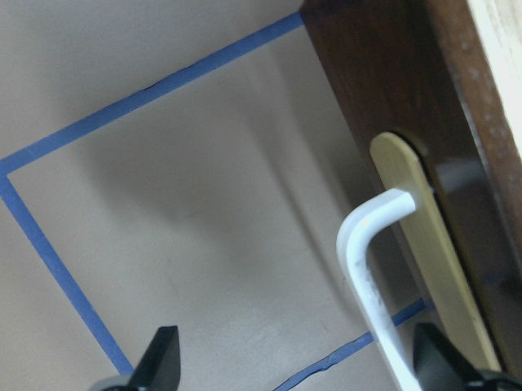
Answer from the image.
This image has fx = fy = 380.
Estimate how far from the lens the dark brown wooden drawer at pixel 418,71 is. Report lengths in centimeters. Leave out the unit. 12.7
